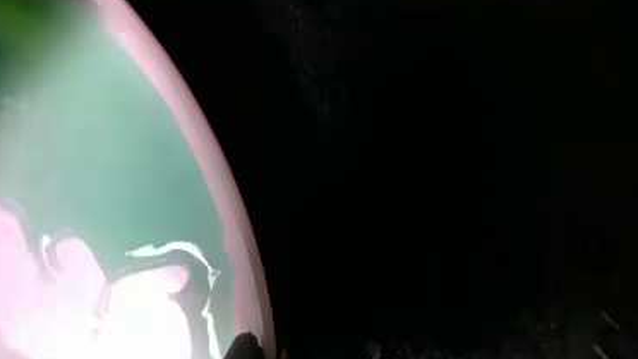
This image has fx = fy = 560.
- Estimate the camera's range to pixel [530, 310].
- roughly 0.104 m
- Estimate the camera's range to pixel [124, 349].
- roughly 0.109 m
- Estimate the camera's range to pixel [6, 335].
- roughly 0.113 m
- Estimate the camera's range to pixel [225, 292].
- roughly 0.104 m
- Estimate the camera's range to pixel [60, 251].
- roughly 0.108 m
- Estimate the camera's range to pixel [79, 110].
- roughly 0.102 m
